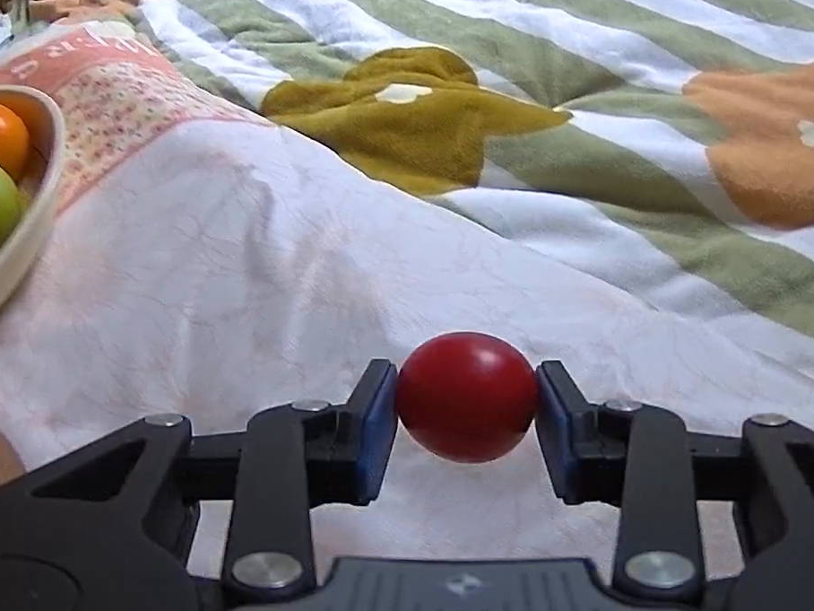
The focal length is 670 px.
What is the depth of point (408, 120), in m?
0.599
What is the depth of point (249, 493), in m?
0.072
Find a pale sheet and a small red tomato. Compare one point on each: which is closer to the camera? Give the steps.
Pale sheet: pixel (239, 277), depth ~ 26.0 cm
Small red tomato: pixel (468, 409), depth ~ 12.9 cm
Comparison: 12.9 < 26.0
Answer: small red tomato
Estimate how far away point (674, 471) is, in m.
0.077
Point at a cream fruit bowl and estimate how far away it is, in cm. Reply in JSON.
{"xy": [6, 259], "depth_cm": 23.3}
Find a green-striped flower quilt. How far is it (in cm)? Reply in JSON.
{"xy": [634, 44], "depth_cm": 70.0}
